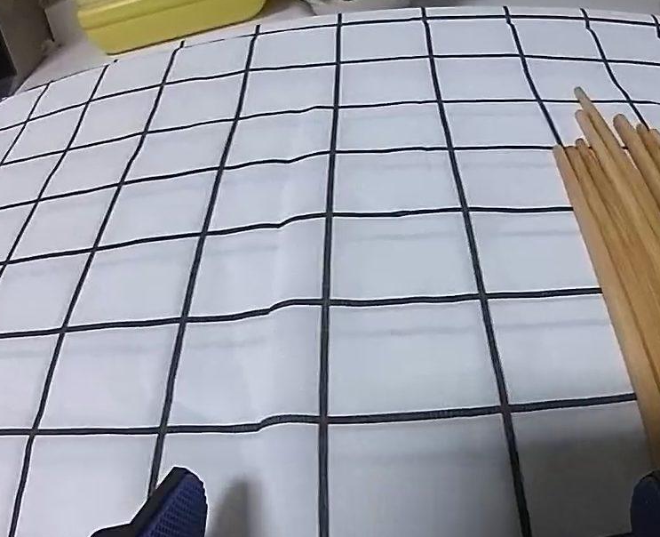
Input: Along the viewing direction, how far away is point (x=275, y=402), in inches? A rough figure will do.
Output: 6 in.
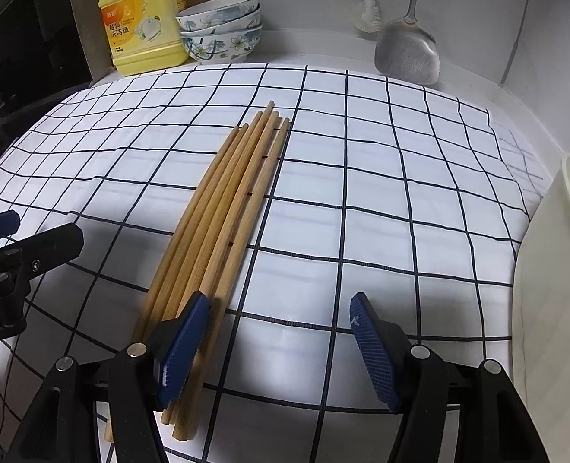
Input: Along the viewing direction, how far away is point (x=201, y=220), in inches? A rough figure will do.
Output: 6 in.
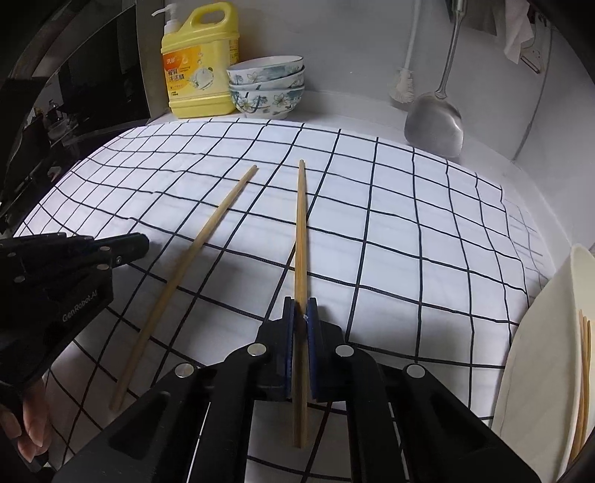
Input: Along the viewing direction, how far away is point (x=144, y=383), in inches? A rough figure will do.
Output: 4 in.
